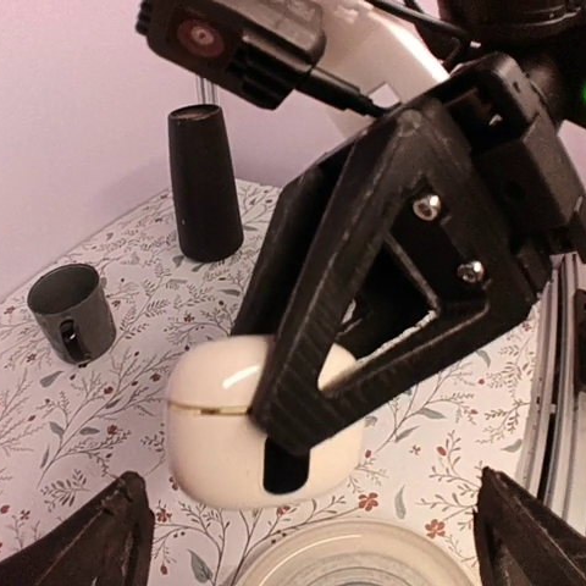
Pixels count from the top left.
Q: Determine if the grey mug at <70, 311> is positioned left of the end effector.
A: Yes.
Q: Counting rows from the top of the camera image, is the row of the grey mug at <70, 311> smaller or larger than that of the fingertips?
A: Smaller.
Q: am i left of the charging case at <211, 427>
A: No.
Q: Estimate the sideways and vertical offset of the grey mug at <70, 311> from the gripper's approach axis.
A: Left by 9.8 inches and down by 3.9 inches.
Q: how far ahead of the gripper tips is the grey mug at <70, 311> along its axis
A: 10.6 inches.
